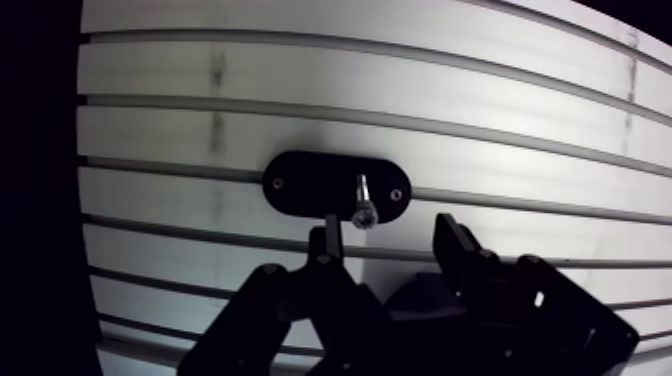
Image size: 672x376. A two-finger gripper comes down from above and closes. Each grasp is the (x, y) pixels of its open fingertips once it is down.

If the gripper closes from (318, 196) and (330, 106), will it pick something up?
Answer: No

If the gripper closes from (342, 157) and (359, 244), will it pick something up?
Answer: Yes

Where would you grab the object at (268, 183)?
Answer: [[303, 224], [317, 138]]

